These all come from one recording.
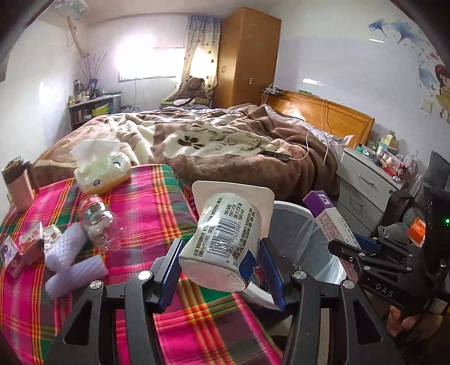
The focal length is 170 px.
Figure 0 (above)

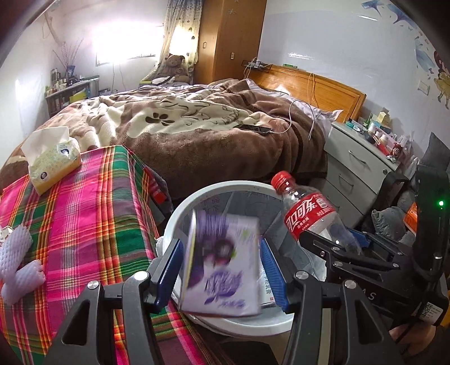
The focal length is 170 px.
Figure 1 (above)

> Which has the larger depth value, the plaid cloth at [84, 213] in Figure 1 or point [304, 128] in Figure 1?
My answer is point [304, 128] in Figure 1.
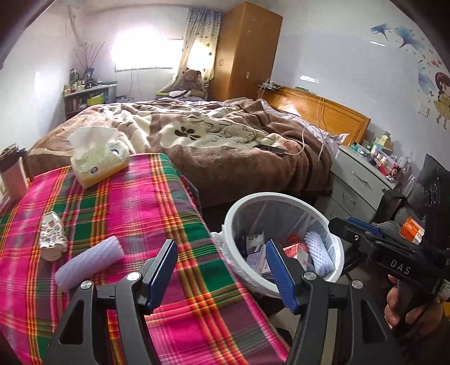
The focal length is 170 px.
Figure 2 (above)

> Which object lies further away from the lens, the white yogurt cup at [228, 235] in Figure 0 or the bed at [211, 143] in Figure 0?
My answer is the bed.
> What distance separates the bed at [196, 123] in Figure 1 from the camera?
It's about 674 millimeters away.
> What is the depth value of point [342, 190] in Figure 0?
I'd say 811 millimeters.
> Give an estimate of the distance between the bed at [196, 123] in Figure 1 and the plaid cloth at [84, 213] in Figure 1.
It comes to 585 millimeters.
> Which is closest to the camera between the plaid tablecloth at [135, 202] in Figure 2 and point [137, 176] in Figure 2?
That's the plaid tablecloth at [135, 202] in Figure 2.
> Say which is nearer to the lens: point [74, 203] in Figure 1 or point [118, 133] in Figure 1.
Point [74, 203] in Figure 1 is nearer the lens.
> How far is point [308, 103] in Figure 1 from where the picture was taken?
Somewhere near 1101 millimeters.
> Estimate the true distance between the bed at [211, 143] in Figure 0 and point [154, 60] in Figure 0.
Straight line: 2203 millimeters.
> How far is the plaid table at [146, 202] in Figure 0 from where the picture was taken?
Maybe 324 millimeters.
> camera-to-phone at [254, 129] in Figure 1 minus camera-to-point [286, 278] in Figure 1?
It's 617 millimeters deeper.
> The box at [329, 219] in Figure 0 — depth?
It's roughly 179 millimeters from the lens.
